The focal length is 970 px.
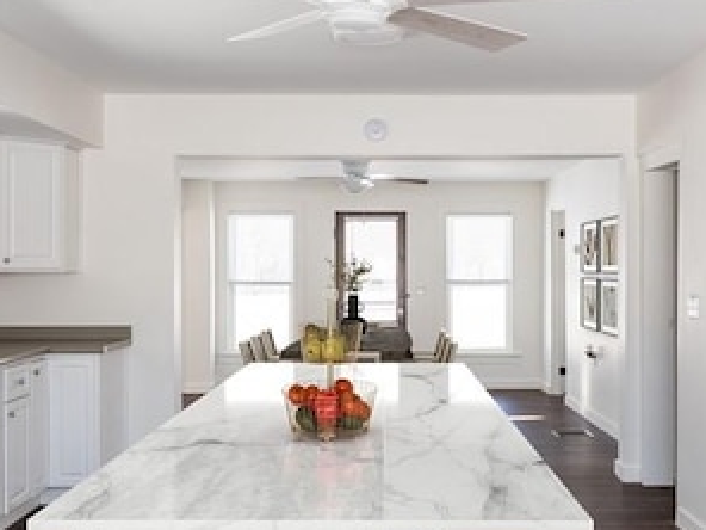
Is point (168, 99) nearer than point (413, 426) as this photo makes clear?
No

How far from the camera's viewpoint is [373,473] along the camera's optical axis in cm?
219

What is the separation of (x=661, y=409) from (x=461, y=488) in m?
4.54

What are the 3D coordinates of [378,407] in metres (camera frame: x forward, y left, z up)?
(3.25, -0.08, -0.48)

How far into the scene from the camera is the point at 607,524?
5.35 metres

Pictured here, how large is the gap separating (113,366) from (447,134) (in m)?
2.49

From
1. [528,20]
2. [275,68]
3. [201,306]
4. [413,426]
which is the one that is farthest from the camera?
[201,306]

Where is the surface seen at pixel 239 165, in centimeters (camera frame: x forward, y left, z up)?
(898, 106, 91)

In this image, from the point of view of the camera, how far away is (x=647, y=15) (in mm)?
4371

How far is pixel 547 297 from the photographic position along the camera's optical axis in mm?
10783

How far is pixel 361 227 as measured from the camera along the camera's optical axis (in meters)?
10.9

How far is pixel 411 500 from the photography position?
1.95 metres

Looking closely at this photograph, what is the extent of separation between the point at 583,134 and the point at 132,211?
283cm

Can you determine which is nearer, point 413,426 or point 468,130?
point 413,426

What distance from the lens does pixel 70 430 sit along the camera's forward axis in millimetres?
5389

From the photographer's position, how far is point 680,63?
530cm

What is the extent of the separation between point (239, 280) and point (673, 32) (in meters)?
6.76

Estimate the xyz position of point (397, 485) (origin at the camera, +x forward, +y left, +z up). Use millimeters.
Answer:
(2078, -93, -476)

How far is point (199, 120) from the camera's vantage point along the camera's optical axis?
19.7 feet

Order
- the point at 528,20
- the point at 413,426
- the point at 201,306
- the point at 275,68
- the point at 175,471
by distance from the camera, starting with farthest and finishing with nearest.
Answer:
the point at 201,306 → the point at 275,68 → the point at 528,20 → the point at 413,426 → the point at 175,471

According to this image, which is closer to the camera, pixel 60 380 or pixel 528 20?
pixel 528 20

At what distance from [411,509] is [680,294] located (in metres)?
3.91

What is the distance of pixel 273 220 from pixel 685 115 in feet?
20.0
